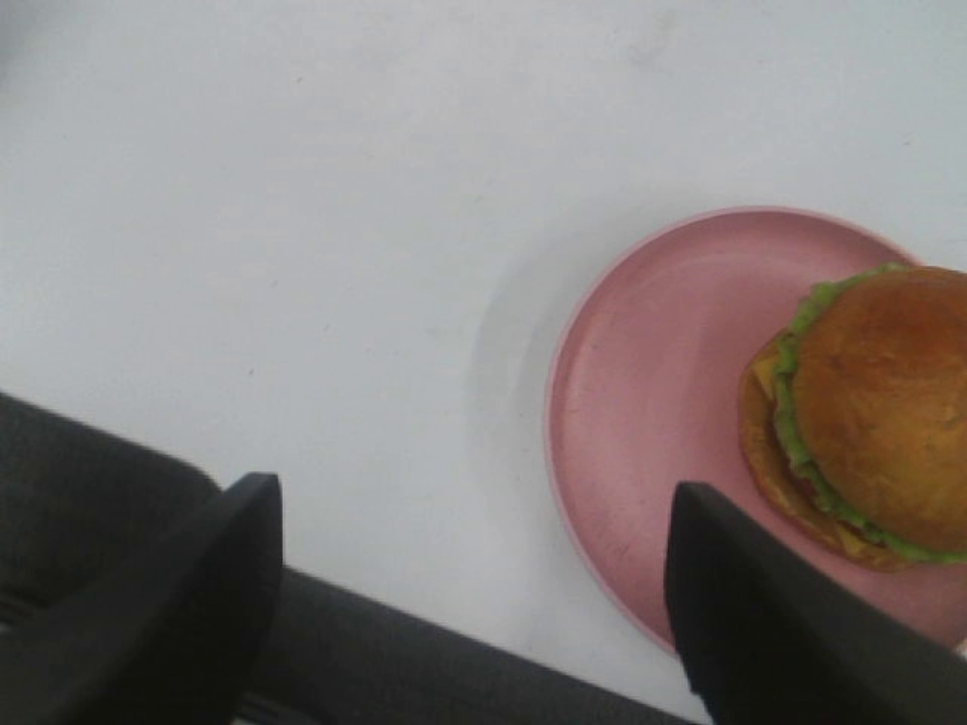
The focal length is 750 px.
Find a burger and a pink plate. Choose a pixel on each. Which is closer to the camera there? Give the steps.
Burger: pixel (869, 410), depth ≈ 25.9 cm
Pink plate: pixel (650, 410), depth ≈ 33.3 cm
Depths: 25.9 < 33.3
Closer to the camera: burger
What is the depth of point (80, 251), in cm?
35.5
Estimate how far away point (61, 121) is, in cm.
37.6
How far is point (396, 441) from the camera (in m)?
0.332
